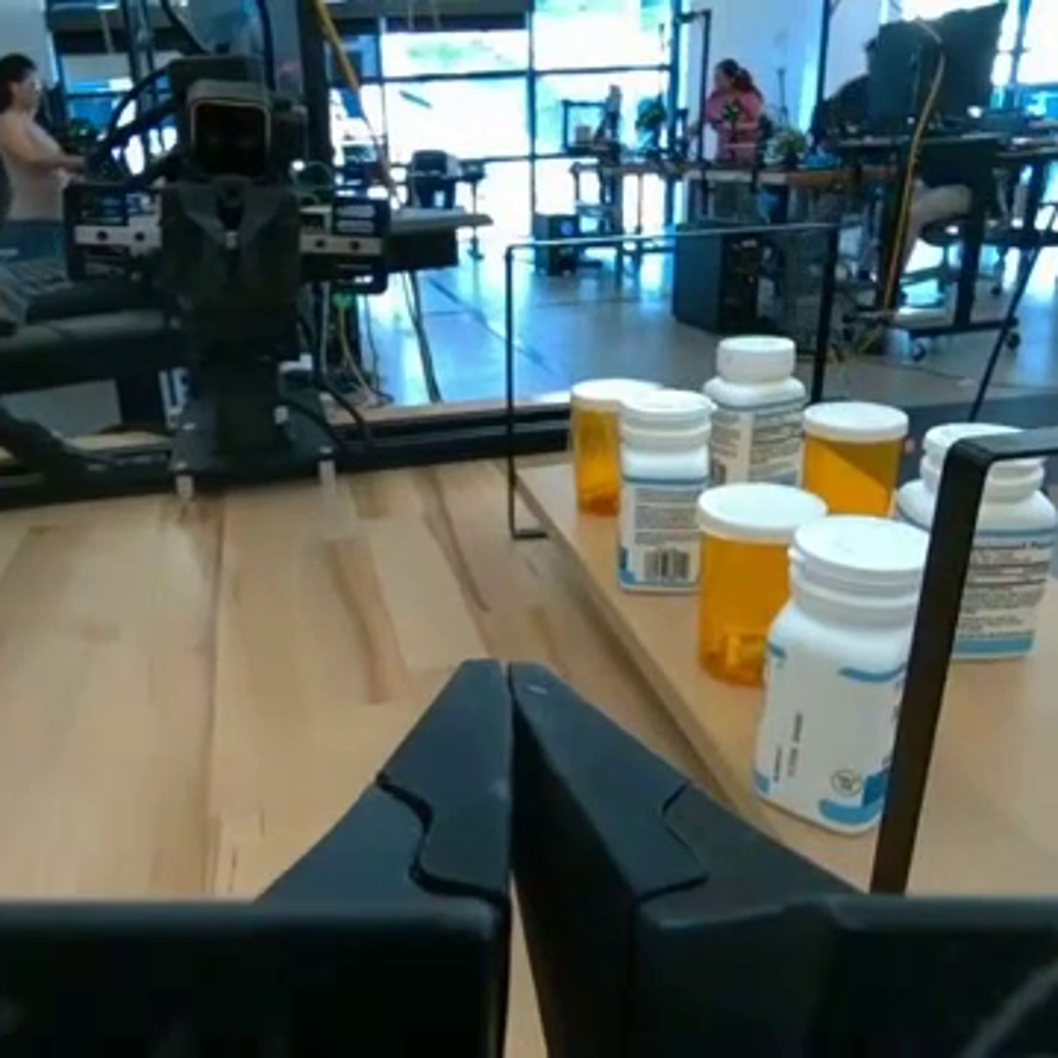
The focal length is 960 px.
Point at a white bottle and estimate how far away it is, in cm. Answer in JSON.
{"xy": [856, 556], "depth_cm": 26.1}
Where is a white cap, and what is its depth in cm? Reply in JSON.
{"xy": [745, 512], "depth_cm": 34.0}
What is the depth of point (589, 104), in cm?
393.6
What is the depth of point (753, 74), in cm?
392.2
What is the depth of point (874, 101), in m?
3.507
